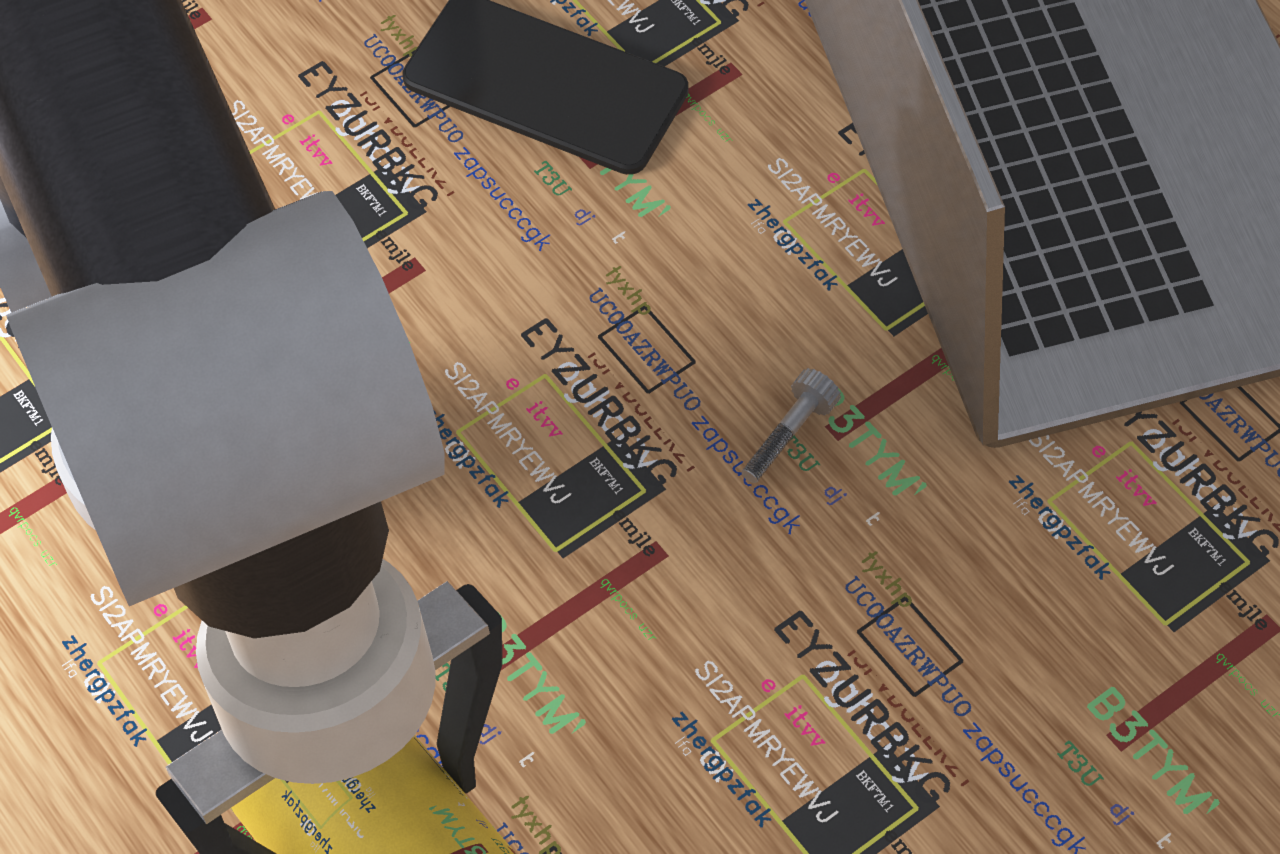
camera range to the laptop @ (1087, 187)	1.35 meters
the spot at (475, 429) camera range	1.30 meters
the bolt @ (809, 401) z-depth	1.28 meters
